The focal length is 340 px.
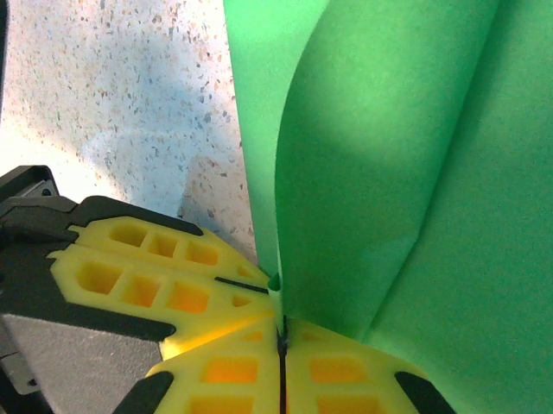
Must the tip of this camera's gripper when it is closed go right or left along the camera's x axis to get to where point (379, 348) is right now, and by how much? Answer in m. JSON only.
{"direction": "right", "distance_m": 0.027}

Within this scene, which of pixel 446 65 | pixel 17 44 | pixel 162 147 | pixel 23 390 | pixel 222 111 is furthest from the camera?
pixel 17 44

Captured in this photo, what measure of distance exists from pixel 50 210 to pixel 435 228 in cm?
10.5

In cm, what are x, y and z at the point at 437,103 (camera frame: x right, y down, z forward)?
(3.2, -2.2, 6.8)

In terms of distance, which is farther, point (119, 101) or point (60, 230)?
point (119, 101)

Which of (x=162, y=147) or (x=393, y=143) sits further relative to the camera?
(x=162, y=147)

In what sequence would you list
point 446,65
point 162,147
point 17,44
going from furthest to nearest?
point 17,44 → point 162,147 → point 446,65

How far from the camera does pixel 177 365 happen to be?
0.066 m

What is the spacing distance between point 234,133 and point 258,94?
0.018 metres

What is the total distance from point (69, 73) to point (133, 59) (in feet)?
0.227

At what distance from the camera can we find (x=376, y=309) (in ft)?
0.296

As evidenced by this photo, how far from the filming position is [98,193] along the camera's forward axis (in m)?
0.189

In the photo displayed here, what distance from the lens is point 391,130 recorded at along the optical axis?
0.073 m

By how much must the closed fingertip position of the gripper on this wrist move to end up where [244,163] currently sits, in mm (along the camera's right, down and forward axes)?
(-12, -50, 18)

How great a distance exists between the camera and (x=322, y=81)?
7.6 centimetres

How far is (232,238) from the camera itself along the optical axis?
0.123 metres

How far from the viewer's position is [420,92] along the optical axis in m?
0.068

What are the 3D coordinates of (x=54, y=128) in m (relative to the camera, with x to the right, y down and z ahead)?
(-0.141, -0.052, 0.212)

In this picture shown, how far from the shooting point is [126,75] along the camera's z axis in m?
0.148

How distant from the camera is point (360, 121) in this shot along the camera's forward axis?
75 mm

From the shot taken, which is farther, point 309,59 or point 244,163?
point 244,163

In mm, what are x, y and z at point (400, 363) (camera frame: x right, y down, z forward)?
(24, 30, 65)

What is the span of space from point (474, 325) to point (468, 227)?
23 millimetres

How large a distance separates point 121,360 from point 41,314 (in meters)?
0.020

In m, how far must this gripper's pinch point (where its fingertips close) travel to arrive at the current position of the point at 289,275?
0.017

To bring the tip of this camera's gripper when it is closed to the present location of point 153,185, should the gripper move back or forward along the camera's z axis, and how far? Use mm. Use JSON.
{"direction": "forward", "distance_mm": 57}

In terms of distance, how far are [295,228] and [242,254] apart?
39mm
